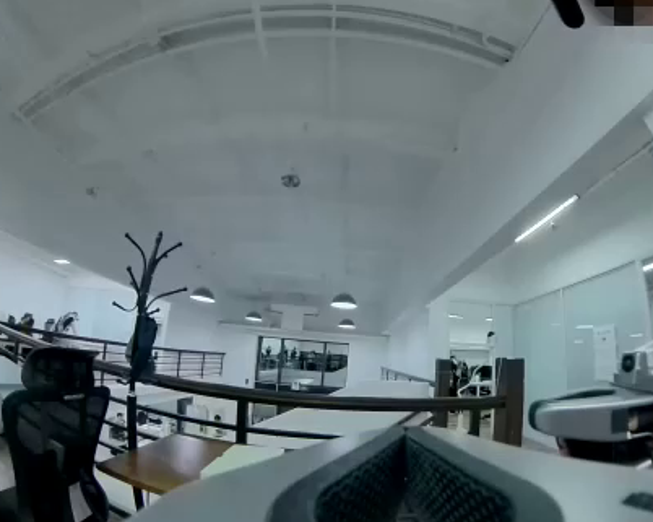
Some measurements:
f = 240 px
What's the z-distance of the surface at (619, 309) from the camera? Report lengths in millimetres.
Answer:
1433 mm
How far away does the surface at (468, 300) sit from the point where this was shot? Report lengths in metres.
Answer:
3.750 m
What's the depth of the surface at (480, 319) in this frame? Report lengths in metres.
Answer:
3.713 m
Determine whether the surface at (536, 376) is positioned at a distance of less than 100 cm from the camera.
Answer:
No
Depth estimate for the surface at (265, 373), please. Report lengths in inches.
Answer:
288.9 in
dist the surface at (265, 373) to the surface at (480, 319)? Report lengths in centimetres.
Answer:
645.0 cm
